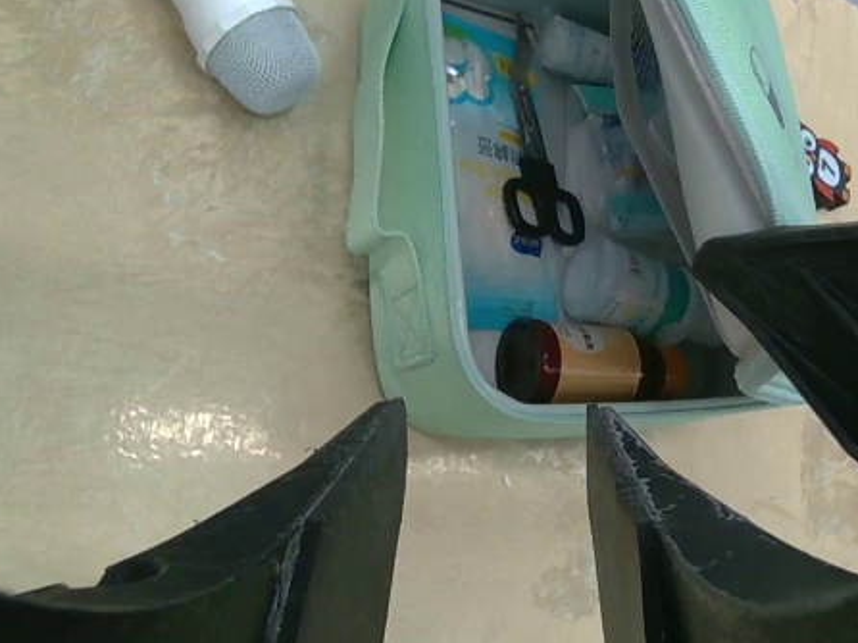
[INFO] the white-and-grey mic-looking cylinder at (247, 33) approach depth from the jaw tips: 210 millimetres
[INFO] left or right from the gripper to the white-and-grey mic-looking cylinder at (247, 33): left
